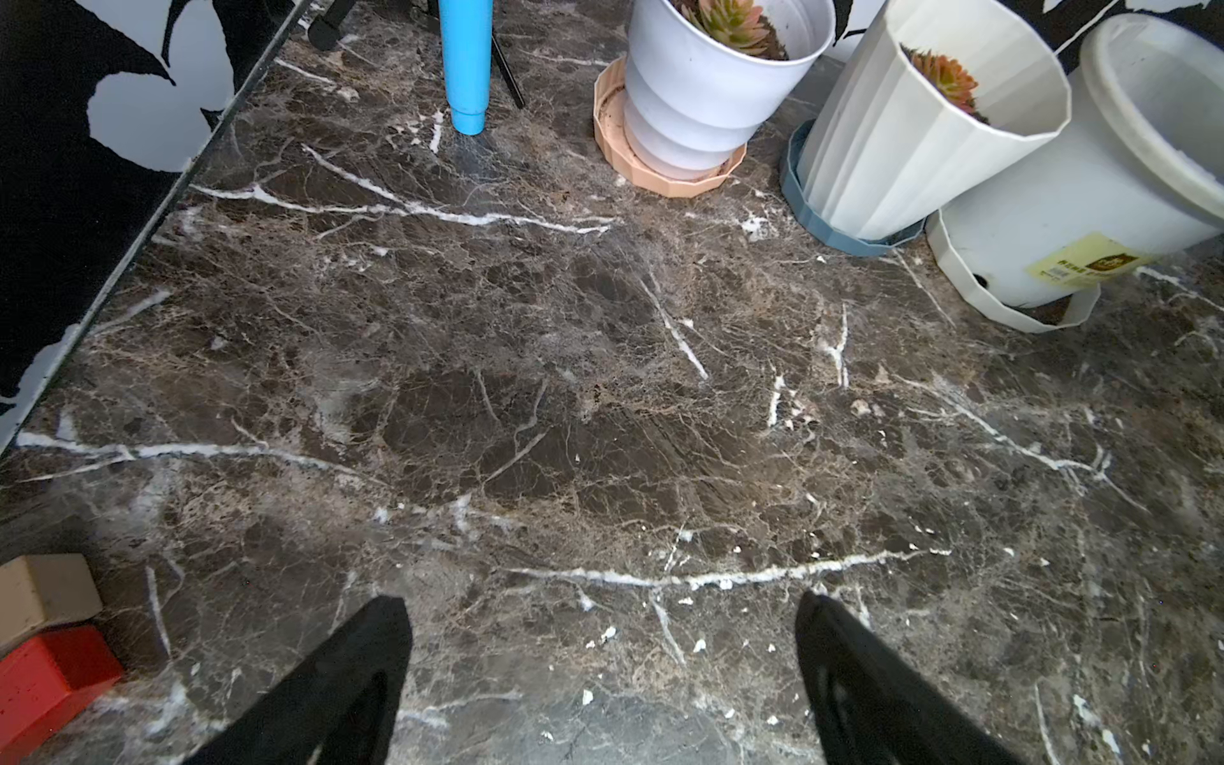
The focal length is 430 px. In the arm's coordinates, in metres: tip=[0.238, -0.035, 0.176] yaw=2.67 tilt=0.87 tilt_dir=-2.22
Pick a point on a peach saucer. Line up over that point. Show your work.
Peach saucer: at (660, 184)
Going straight down, the gripper lands at: (544, 579)
Error right in the image ≈ 0.079 m
Error up in the image ≈ 0.268 m
Image right, in the arm's axes = (cos(yaw), sin(yaw)) = (cos(2.67), sin(2.67)) = (-0.891, 0.454)
Image up, in the arm's axes = (-sin(yaw), cos(yaw)) = (-0.454, -0.891)
Move = error right × image right + error up × image up = 0.079 × (-0.891, 0.454) + 0.268 × (-0.454, -0.891) = (-0.192, -0.203) m
New position = tip + move = (0.238, -0.035) + (-0.192, -0.203) = (0.046, -0.238) m
Length of the move = √((-0.192)² + (-0.203)²) = 0.279 m
Lined up before moving (within 0.02 m)? 0.279 ≥ 0.02, so no
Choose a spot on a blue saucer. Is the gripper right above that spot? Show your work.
Blue saucer: at (833, 236)
Going straight down, the gripper lands at: (544, 579)
Error right in the image ≈ 0.231 m
Error up in the image ≈ 0.246 m
Image right, in the arm's axes = (cos(yaw), sin(yaw)) = (cos(2.67), sin(2.67)) = (-0.891, 0.454)
Image up, in the arm's axes = (-sin(yaw), cos(yaw)) = (-0.454, -0.891)
Move = error right × image right + error up × image up = 0.231 × (-0.891, 0.454) + 0.246 × (-0.454, -0.891) = (-0.318, -0.114) m
New position = tip + move = (0.238, -0.035) + (-0.318, -0.114) = (-0.080, -0.149) m
Length of the move = √((-0.318)² + (-0.114)²) = 0.338 m
Lined up (within 0.02 m)? 0.338 ≥ 0.02, so no
